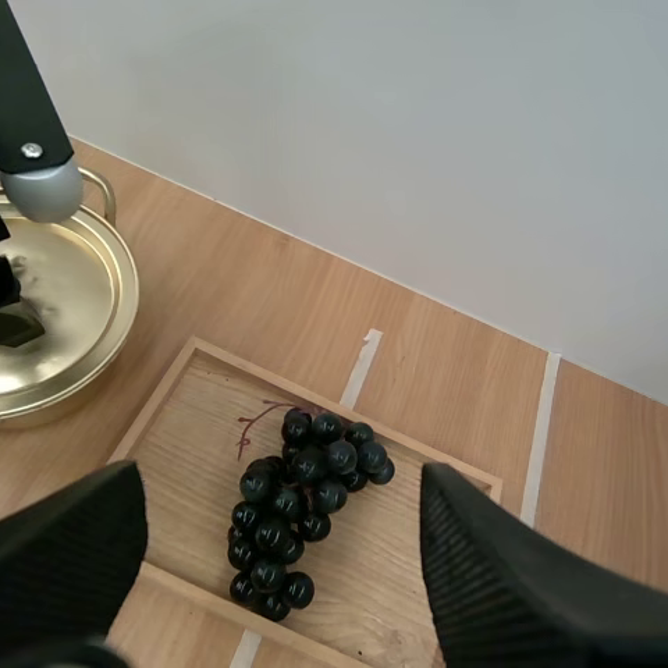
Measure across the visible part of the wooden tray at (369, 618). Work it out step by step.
True size ≈ 15.7 cm
Opposite edges: (243, 624), (343, 408)
Apparent size = sqrt((343 - 243)^2 + (624 - 408)^2) = 238 px
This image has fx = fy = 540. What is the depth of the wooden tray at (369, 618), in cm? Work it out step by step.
Distance from the camera = focal length * true size / apparent size = 540 * 15.7 / 238 = 35.6 cm
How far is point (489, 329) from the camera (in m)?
0.505
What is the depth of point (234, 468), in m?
0.382
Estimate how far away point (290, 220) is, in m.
0.494
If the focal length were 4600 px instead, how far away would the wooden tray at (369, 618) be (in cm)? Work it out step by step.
Distance from the camera = focal length * true size / apparent size = 4600 * 15.7 / 238 = 303.4 cm
